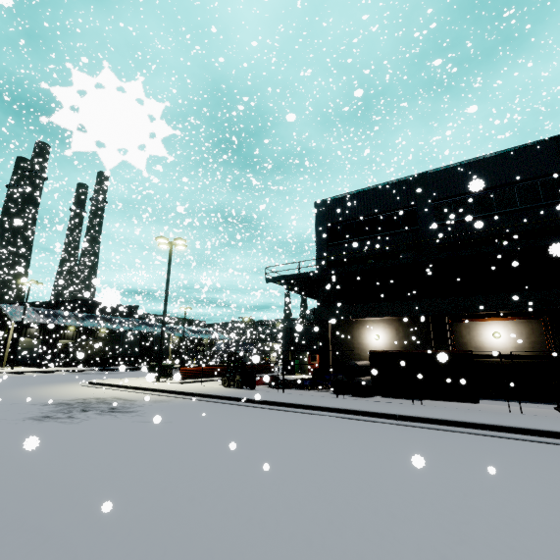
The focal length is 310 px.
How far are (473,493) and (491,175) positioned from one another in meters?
21.7

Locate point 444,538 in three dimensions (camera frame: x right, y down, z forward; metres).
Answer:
(1.97, 3.11, 3.95)

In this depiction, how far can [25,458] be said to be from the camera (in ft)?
20.6

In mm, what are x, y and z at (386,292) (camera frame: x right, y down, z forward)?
(7644, 893, 23039)

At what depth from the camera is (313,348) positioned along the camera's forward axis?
111 feet

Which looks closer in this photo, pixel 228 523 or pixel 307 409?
pixel 228 523

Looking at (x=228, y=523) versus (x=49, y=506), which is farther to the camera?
(x=49, y=506)

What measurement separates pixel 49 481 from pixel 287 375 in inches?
1151

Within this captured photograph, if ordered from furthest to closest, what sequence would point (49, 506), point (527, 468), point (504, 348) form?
point (504, 348)
point (527, 468)
point (49, 506)

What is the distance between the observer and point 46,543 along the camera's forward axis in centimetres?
352

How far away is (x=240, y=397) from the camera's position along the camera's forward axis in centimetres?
1413

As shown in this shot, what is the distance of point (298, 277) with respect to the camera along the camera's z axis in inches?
919

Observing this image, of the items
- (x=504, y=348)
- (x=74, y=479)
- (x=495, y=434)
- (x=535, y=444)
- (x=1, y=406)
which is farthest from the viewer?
(x=504, y=348)

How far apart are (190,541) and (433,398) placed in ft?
38.5

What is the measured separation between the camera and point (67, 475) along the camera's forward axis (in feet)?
18.1

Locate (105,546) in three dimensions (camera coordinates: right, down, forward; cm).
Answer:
(-195, 297, 349)

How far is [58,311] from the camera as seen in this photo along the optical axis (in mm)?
45306

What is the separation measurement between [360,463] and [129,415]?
27.1ft

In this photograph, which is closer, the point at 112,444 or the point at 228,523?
the point at 228,523

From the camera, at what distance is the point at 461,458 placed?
7128mm

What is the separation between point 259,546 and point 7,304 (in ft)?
170

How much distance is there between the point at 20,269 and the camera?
8729 mm

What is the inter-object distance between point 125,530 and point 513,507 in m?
5.38
